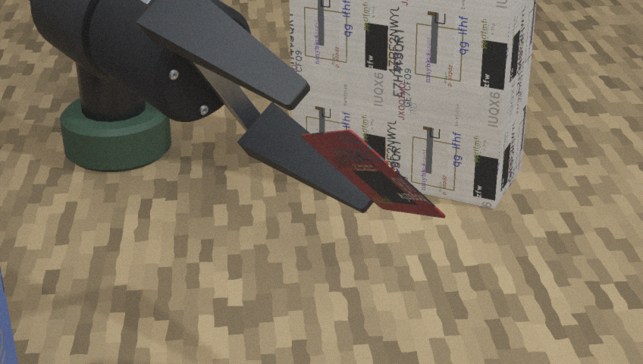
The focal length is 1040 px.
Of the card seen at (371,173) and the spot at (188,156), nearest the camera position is the card seen at (371,173).
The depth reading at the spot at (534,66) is 95.0 cm.
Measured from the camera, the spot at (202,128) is 84.0 cm away.
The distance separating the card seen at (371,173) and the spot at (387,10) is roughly 26.1 cm.
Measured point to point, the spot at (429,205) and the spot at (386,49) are 29.3 cm apart.
